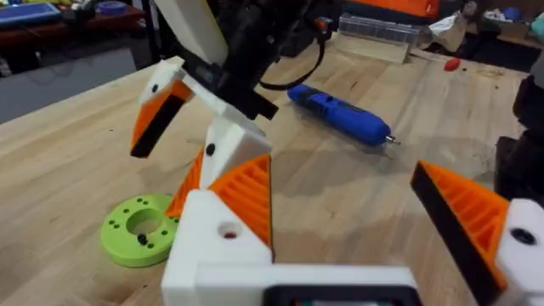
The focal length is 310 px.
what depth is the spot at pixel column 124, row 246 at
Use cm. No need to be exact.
31
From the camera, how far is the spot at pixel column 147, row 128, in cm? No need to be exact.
31
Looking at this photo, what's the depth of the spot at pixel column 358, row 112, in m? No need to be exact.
0.50
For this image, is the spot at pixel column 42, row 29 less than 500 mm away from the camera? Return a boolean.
False
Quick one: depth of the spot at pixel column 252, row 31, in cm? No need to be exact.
25
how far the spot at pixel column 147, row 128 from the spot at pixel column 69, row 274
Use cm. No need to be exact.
16
